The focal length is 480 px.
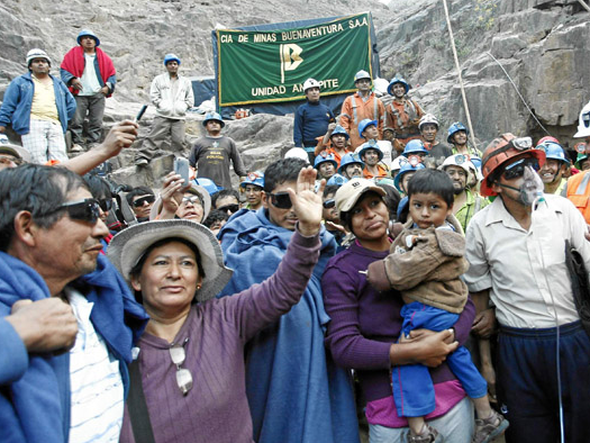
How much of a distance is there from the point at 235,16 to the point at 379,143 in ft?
67.5

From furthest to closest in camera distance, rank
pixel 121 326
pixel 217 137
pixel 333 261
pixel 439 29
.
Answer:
pixel 439 29
pixel 217 137
pixel 333 261
pixel 121 326

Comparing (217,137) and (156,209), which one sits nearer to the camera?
(156,209)

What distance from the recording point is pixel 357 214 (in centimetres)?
259

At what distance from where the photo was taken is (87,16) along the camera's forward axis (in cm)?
2221

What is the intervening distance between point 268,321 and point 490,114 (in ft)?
27.9

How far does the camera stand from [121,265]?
2.14 m

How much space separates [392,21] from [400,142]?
1671 cm

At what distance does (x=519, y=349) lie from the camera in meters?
2.65

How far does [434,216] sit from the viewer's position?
2.65m

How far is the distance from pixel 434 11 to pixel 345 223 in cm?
1876

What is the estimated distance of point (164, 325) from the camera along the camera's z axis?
211 cm

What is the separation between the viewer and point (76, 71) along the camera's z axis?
9.03 metres

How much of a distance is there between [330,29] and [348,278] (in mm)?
11043

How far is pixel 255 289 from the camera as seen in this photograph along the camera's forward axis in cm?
221

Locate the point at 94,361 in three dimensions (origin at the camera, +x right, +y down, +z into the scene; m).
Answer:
(-0.70, 0.49, 1.69)

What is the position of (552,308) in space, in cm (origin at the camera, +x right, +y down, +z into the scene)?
(140, 47, 261)

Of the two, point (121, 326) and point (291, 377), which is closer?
point (121, 326)

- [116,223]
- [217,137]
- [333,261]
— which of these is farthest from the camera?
[217,137]

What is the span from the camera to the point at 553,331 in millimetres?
2600

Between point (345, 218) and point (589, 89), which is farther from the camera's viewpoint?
point (589, 89)

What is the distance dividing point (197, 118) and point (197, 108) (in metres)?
1.55

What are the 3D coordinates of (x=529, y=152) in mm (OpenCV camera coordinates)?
(1355, -399, 2753)
